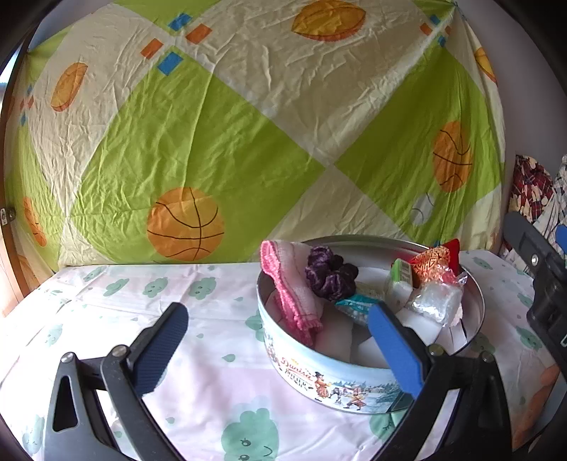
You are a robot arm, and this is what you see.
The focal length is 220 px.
Tell me how far into the scene the point at (359,339) sits, measured from the camera.
(A) 11 in (B) 7 in
Answer: (B) 7 in
Would the point at (365,81) be farther from the viewpoint than the point at (268,368)?
(A) No (B) Yes
Answer: (B) Yes
how far between the point at (268,368) and the point at (267,266)
(A) 17 in (B) 8 in (C) 4 in (D) 2 in
Answer: (C) 4 in
